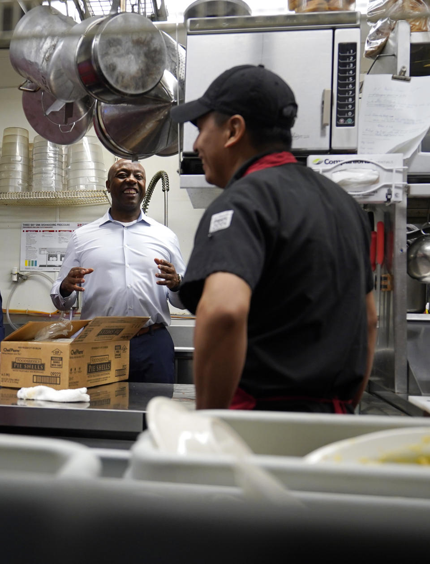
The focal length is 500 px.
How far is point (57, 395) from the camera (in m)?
1.603
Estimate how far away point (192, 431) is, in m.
0.287
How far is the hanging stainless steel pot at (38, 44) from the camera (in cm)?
191.2
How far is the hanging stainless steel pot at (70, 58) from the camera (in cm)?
184.8
